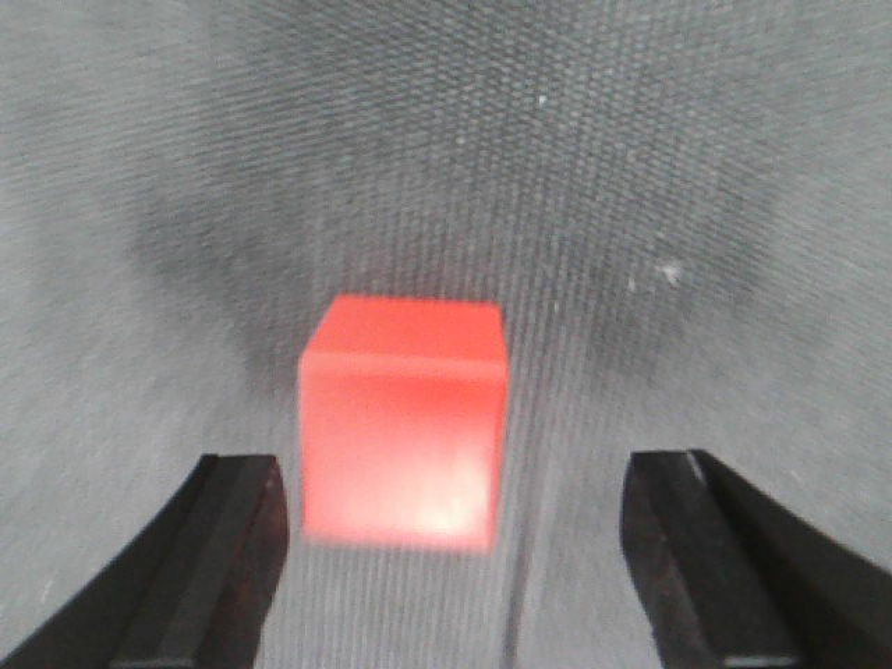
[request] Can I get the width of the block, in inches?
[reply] 1.2 inches.
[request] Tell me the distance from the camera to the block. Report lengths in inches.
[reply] 4.2 inches.
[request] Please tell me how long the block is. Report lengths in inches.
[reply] 1.7 inches.
